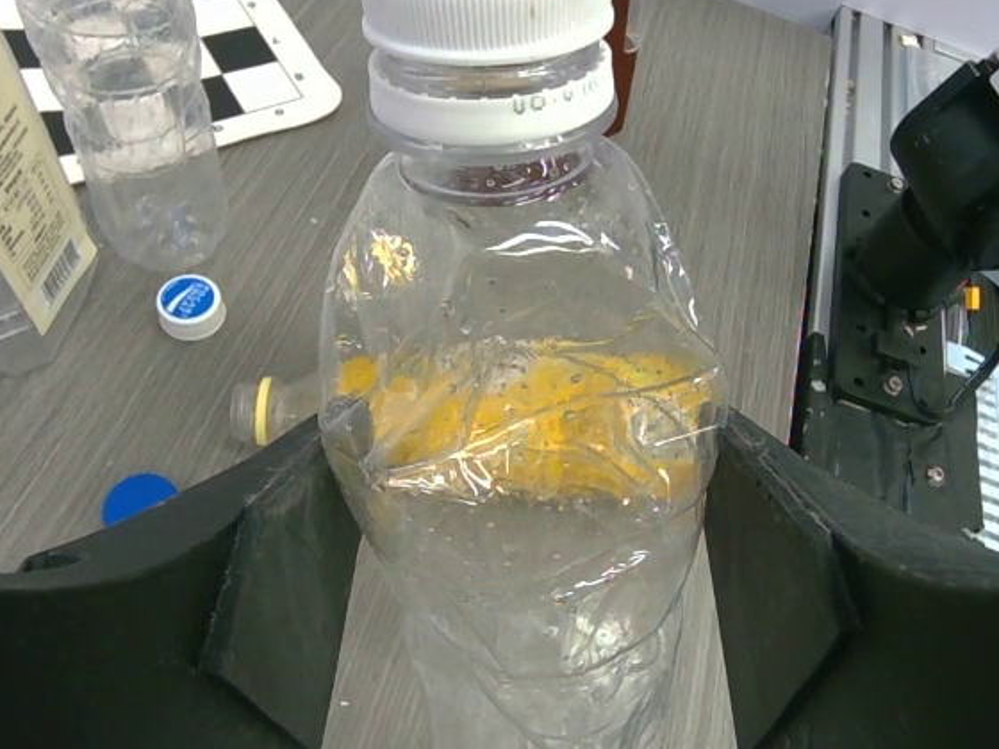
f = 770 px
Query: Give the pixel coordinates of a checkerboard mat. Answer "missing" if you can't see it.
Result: (241, 45)
